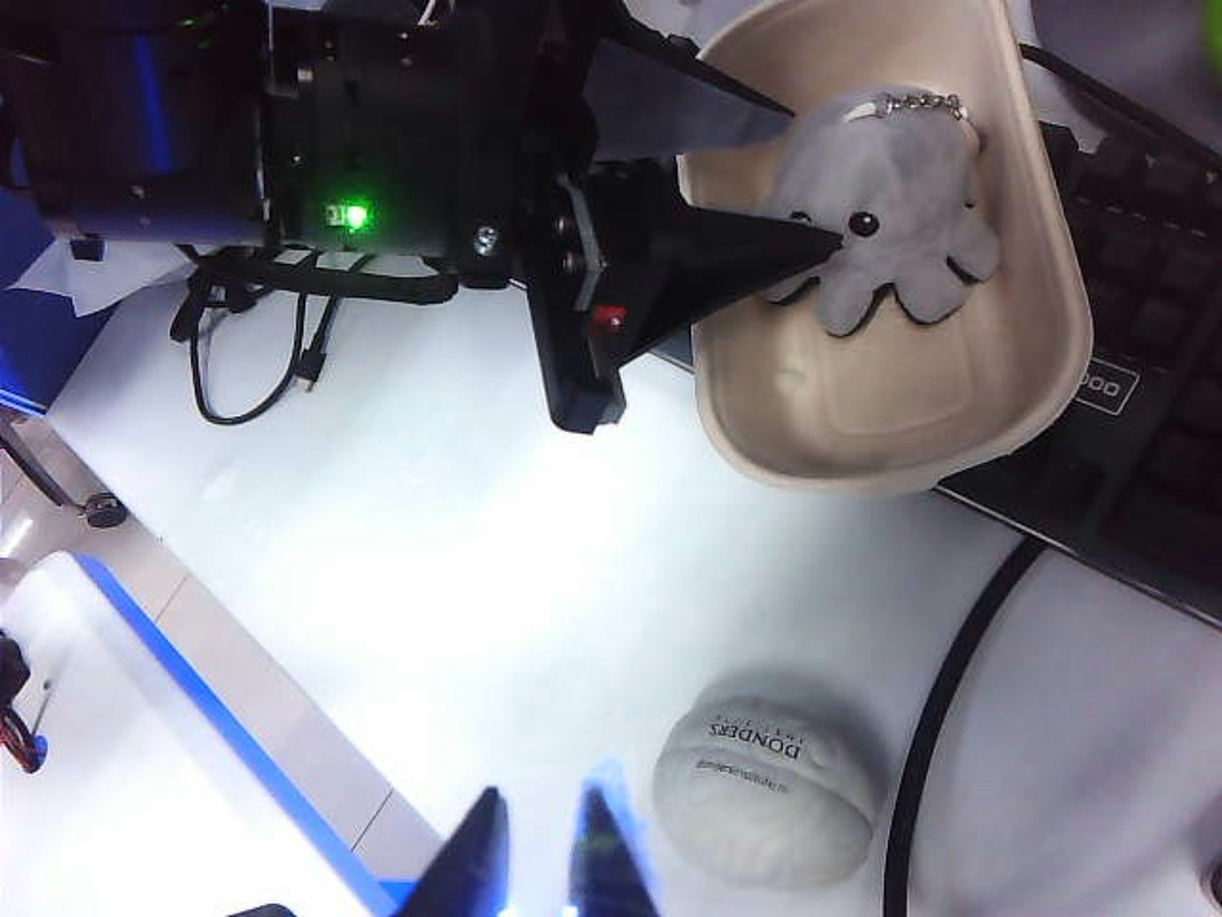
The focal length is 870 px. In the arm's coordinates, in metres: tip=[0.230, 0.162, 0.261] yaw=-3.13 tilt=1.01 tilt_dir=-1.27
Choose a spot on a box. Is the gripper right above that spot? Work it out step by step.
Box: pixel (1032, 383)
Going straight down, the gripper lands at: (875, 817)
Offset right in the image ≈ 0.063 m
Offset up in the image ≈ 0.122 m
Image right, in the arm's axes = (cos(yaw), sin(yaw)) = (cos(-3.13), sin(-3.13)) = (-1.000, -0.012)
Image up, in the arm's axes = (-sin(yaw), cos(yaw)) = (0.012, -1.000)
Move = offset right * image right + offset up * image up = 0.063 * (-1.000, -0.012) + 0.122 * (0.012, -1.000) = (-0.062, -0.123) m
Goal = tip + move = (0.230, 0.162) + (-0.062, -0.123) = (0.168, 0.039) m
Length of the move = sqrt((-0.062)^2 + (-0.123)^2) = 0.138 m
Lined up (within 0.02 m)? 0.138 >= 0.02, so no
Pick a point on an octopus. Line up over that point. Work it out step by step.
Octopus: pixel (888, 211)
Going straight down, the gripper lands at: (875, 817)
Offset right in the image ≈ 0.031 m
Offset up in the image ≈ 0.175 m
Image right, in the arm's axes = (cos(yaw), sin(yaw)) = (cos(-3.13), sin(-3.13)) = (-1.000, -0.012)
Image up, in the arm's axes = (-sin(yaw), cos(yaw)) = (0.012, -1.000)
Move = offset right * image right + offset up * image up = 0.031 * (-1.000, -0.012) + 0.175 * (0.012, -1.000) = (-0.029, -0.175) m
Goal = tip + move = (0.230, 0.162) + (-0.029, -0.175) = (0.201, -0.013) m
Length of the move = sqrt((-0.029)^2 + (-0.175)^2) = 0.177 m
Lined up to begin with (within 0.02 m)? 0.177 >= 0.02, so no
